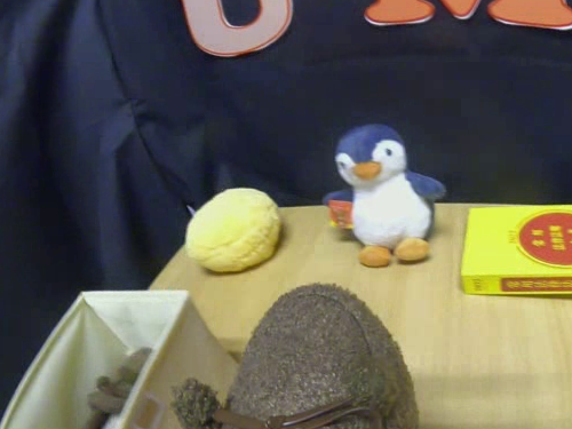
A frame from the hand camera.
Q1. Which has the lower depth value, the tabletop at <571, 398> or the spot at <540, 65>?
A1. The tabletop at <571, 398>

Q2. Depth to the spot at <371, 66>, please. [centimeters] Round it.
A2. 64 centimeters

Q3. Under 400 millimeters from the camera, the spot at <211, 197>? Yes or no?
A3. No

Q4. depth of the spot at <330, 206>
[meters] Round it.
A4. 0.60 meters

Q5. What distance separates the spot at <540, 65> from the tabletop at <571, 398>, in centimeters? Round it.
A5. 58 centimeters

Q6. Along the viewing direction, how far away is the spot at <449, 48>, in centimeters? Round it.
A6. 55 centimeters

